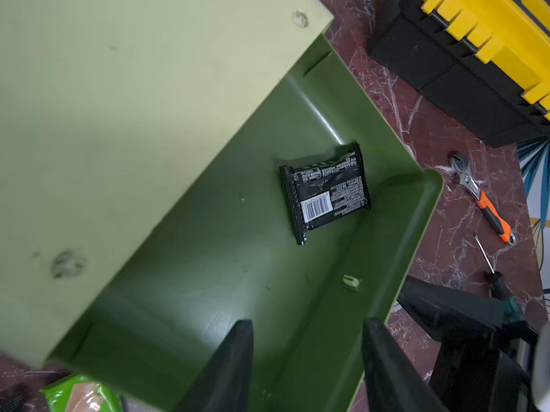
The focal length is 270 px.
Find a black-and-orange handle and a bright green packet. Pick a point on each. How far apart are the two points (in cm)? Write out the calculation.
Black-and-orange handle: pixel (485, 204), depth: about 48.5 cm
Bright green packet: pixel (56, 393), depth: about 22.6 cm
Difference across the image: about 55.6 cm
Depth difference = 48.5 - 22.6 = 25.9 cm
Total distance = sqrt(difference across the image^2 + depth difference^2) = sqrt(55.6^2 + 25.9^2) = 61.3 cm
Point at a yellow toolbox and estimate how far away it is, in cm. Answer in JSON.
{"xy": [487, 18], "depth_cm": 32.8}
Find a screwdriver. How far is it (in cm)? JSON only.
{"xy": [495, 280], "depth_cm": 45.0}
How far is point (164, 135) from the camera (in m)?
0.100
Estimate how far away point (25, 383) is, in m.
0.230
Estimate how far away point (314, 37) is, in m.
0.139
